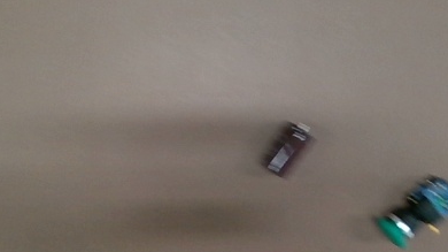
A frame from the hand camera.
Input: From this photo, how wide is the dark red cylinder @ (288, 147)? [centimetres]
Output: 3.0cm
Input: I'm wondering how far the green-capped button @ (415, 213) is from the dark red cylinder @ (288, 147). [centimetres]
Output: 14.9cm
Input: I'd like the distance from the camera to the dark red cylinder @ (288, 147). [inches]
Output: 17.4in
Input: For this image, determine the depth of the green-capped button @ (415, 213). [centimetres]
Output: 45.7cm
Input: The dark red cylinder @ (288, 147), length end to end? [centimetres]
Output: 5.7cm
